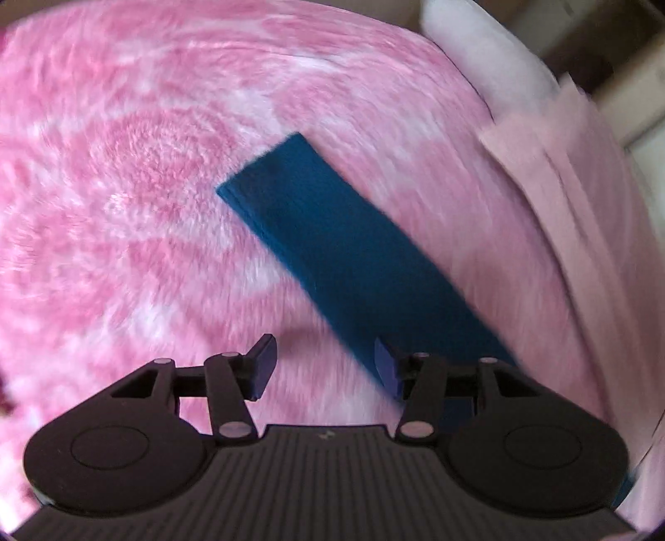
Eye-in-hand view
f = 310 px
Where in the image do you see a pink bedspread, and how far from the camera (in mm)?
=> <124, 166>, 168mm
